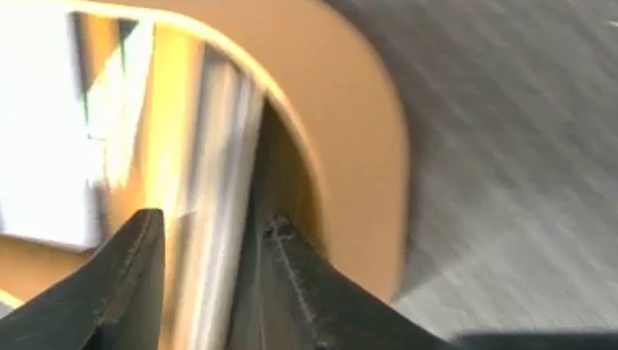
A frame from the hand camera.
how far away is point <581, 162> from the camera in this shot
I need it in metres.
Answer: about 0.149 m
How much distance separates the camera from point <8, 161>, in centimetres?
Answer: about 21.7 cm
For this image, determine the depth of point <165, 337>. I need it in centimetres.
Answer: about 18.4 cm
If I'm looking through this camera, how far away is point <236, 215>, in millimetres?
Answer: about 161 mm
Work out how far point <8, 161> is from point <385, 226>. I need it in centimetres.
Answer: about 12.6 cm
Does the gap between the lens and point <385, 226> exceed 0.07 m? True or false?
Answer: true
